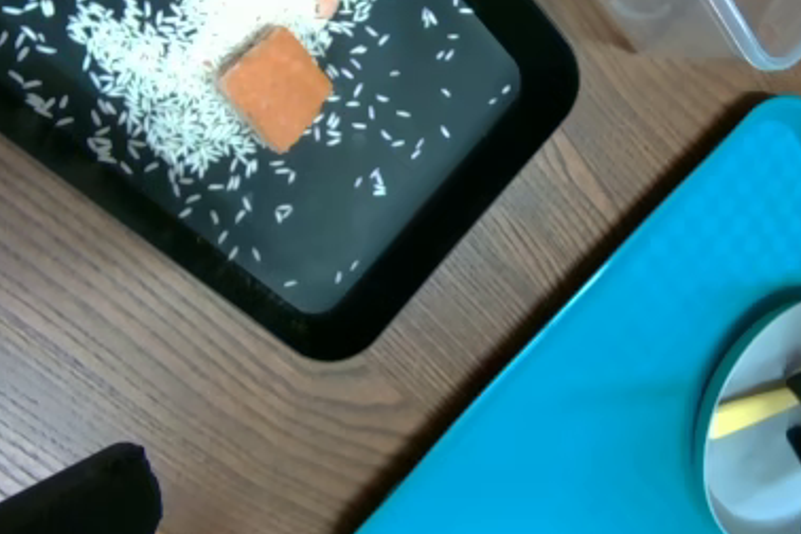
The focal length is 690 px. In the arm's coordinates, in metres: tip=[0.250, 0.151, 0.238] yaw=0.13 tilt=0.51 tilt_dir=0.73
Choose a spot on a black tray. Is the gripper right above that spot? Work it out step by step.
Black tray: at (327, 318)
Spot straight below the gripper: (257, 222)
Offset right in the image ~ 0.030 m
Offset up in the image ~ -0.049 m
Image right, in the arm's axes = (cos(yaw), sin(yaw)) = (cos(0.13), sin(0.13)) = (0.992, 0.130)
Image up, in the arm's axes = (-sin(yaw), cos(yaw)) = (-0.130, 0.992)
Move = offset right * image right + offset up * image up = 0.030 * (0.992, 0.130) + (-0.049) * (-0.130, 0.992) = (0.036, -0.045) m
New position = tip + move = (0.250, 0.151) + (0.036, -0.045) = (0.286, 0.106) m
Distance to move = sqrt(0.036**2 + (-0.045)**2) = 0.058 m
Lined up (within 0.02 m)? 0.058 >= 0.02, so no
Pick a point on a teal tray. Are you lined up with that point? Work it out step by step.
Teal tray: at (545, 520)
Spot straight below the gripper: (257, 222)
Offset right in the image ~ 0.158 m
Offset up in the image ~ -0.191 m
Image right, in the arm's axes = (cos(yaw), sin(yaw)) = (cos(0.13), sin(0.13)) = (0.992, 0.130)
Image up, in the arm's axes = (-sin(yaw), cos(yaw)) = (-0.130, 0.992)
Move = offset right * image right + offset up * image up = 0.158 * (0.992, 0.130) + (-0.191) * (-0.130, 0.992) = (0.182, -0.169) m
New position = tip + move = (0.250, 0.151) + (0.182, -0.169) = (0.432, -0.018) m
Distance to move = sqrt(0.182**2 + (-0.169)**2) = 0.248 m
Lined up (within 0.02 m)? 0.248 >= 0.02, so no
